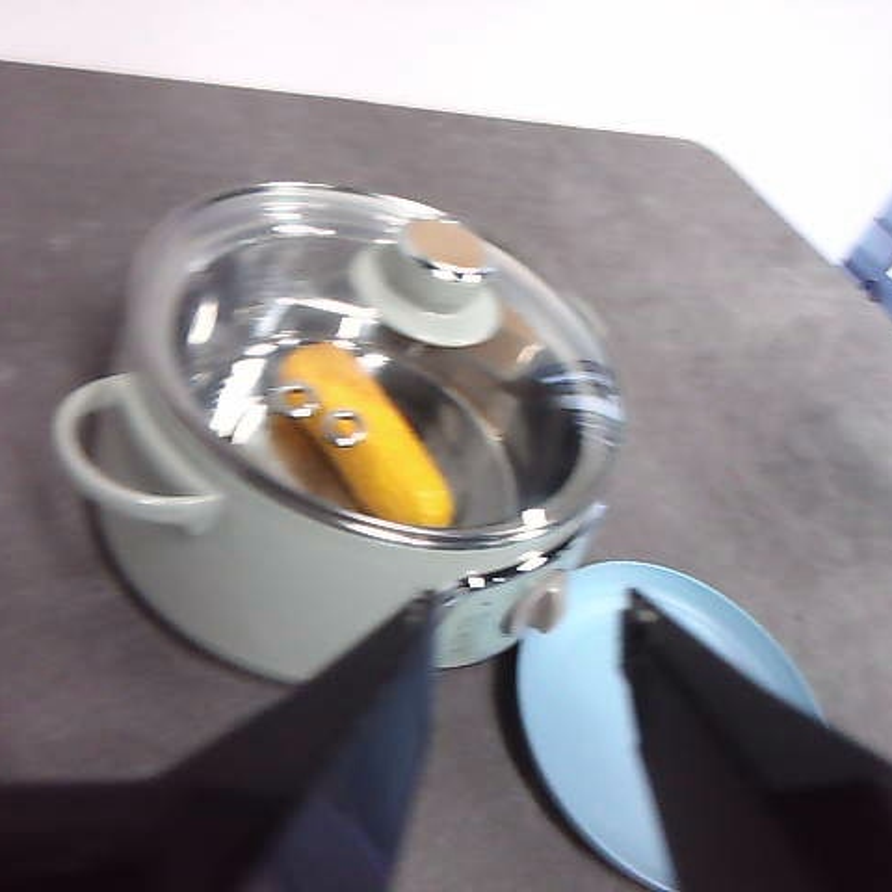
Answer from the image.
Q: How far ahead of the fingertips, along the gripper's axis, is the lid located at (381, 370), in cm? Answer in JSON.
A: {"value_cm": 35.6}
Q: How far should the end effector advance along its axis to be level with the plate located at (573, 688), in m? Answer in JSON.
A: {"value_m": 0.280}
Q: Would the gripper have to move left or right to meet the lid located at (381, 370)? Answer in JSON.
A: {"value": "left"}
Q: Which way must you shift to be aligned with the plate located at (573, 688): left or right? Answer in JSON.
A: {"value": "right"}
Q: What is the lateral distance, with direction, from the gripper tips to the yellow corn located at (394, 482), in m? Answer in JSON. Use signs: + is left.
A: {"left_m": 0.068}
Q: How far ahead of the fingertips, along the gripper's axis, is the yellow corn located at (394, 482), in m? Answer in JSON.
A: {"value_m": 0.275}
